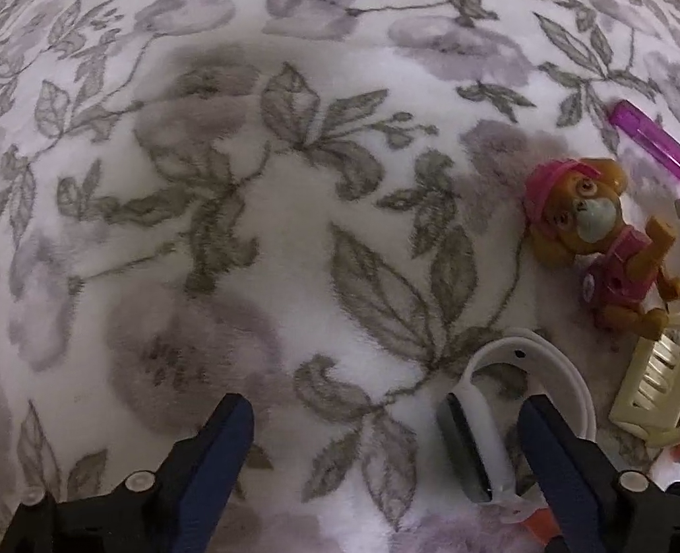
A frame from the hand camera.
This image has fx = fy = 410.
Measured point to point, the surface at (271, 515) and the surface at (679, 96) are 0.33 metres apart.
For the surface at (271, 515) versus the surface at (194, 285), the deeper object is the surface at (194, 285).
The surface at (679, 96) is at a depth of 0.18 metres.
